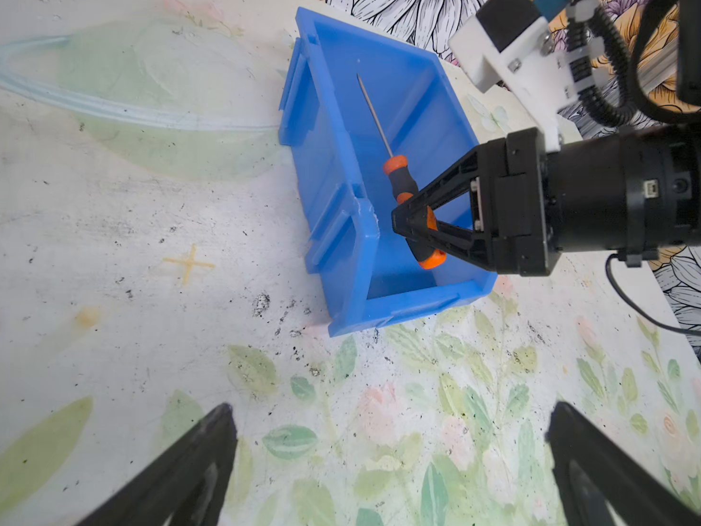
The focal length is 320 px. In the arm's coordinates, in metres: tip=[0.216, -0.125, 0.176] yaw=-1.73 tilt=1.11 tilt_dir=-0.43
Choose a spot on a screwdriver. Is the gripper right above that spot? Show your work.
Screwdriver: at (394, 169)
Going straight down, the gripper lands at: (276, 450)
Error right in the image ≈ 0.032 m
Error up in the image ≈ 0.163 m
Image right, in the arm's axes = (cos(yaw), sin(yaw)) = (cos(-1.73), sin(-1.73)) = (-0.159, -0.987)
Image up, in the arm's axes = (-sin(yaw), cos(yaw)) = (0.987, -0.159)
Move = error right · image right + error up · image up = 0.032 · (-0.159, -0.987) + 0.163 · (0.987, -0.159) = (0.156, -0.058) m
New position = tip + move = (0.216, -0.125) + (0.156, -0.058) = (0.372, -0.183) m
Length of the move = √(0.156² + (-0.058)²) = 0.166 m
Lined up (within 0.02 m)? 0.166 ≥ 0.02, so no
